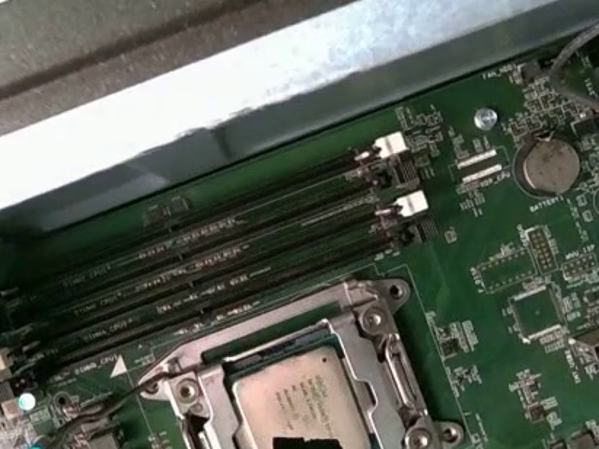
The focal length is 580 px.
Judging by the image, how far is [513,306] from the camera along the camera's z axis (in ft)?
0.700

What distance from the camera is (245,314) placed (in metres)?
0.204

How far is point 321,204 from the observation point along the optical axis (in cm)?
20.5

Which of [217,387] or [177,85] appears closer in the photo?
[177,85]

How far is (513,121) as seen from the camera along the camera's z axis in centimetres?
21.2

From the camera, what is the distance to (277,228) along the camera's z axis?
204 mm

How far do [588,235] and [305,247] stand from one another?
0.339 ft

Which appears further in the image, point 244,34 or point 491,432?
point 491,432

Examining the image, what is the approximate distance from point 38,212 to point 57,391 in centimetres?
6.8

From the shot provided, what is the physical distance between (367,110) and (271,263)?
6.3cm

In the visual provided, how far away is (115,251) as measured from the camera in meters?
0.201

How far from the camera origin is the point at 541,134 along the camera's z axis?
0.205 metres

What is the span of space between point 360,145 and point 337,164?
11 millimetres

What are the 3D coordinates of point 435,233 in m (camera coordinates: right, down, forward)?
(0.044, 0.003, 0.192)

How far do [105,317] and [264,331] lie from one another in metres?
0.057

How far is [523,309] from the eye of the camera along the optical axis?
214 millimetres

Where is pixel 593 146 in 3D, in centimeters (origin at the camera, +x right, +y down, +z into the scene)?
(10.7, -2.8, 21.5)

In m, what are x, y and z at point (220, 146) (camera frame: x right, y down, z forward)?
(-0.022, -0.022, 0.159)

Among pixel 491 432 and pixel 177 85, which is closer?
pixel 177 85

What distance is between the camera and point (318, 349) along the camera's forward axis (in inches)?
7.89

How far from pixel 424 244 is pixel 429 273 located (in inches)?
0.42
